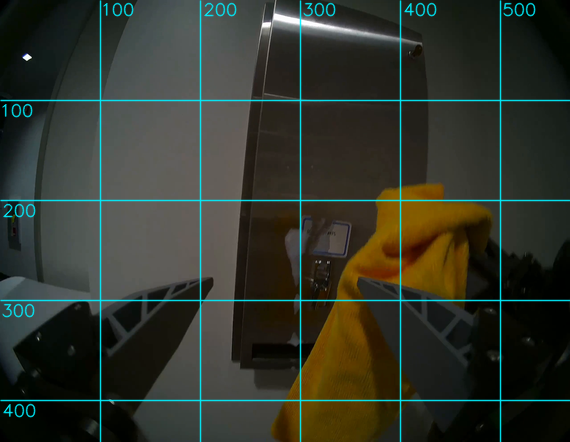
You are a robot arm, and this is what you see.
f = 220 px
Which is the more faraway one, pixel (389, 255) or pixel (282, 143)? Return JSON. {"answer": "pixel (282, 143)"}
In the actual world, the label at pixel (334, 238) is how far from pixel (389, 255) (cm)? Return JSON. {"answer_cm": 21.9}
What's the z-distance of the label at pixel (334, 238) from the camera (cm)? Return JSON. {"answer_cm": 34.9}
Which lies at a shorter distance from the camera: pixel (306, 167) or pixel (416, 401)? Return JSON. {"answer": "pixel (306, 167)"}
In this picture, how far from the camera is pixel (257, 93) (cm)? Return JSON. {"answer_cm": 33.2}
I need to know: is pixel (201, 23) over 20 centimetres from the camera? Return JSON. {"answer": true}
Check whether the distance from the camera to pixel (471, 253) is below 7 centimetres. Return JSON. {"answer": false}
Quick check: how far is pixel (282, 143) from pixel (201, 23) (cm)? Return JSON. {"answer_cm": 29.6}
